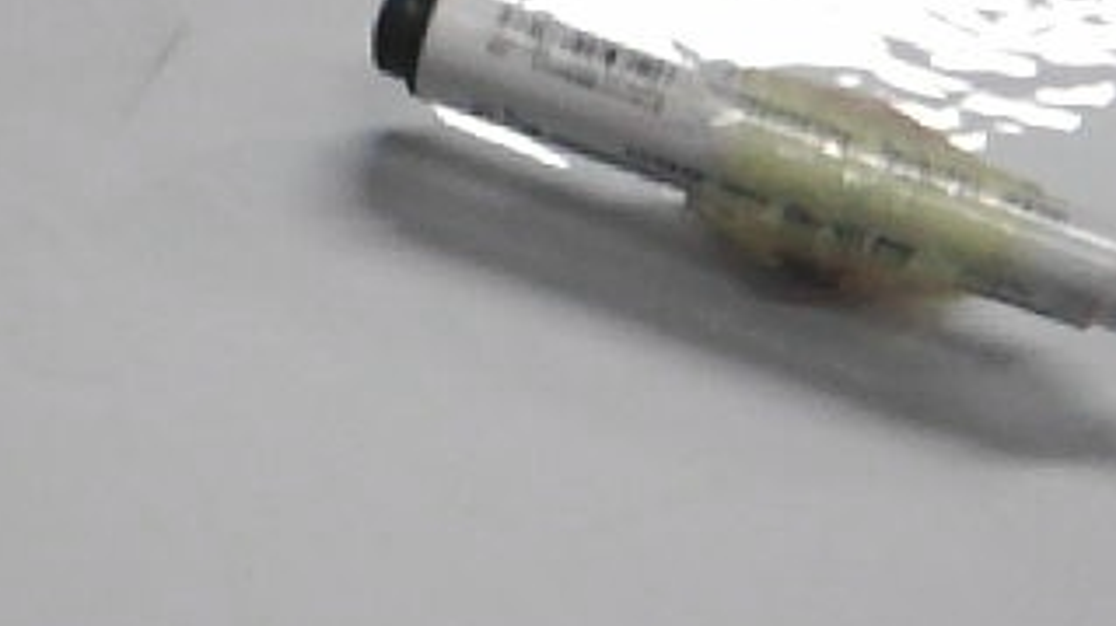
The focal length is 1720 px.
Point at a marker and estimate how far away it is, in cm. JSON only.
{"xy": [830, 187], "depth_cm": 23.3}
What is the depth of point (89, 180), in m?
0.256
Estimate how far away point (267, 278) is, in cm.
25.3
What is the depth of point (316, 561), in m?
0.244
